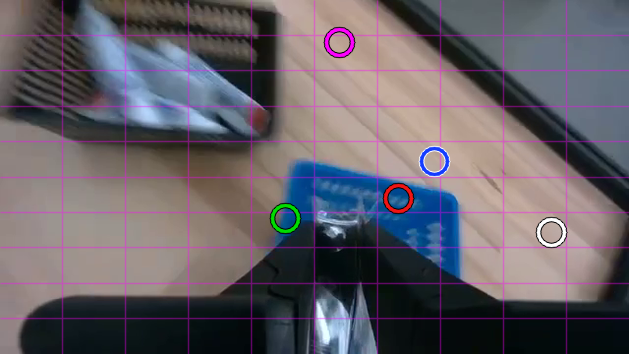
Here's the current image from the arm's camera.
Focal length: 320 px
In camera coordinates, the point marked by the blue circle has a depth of 293 mm.
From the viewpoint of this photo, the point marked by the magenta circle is 320 mm away.
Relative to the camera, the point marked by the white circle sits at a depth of 292 mm.
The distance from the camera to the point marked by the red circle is 220 mm.
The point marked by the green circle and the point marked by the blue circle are 169 mm apart.
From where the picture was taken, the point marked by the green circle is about 190 mm away.
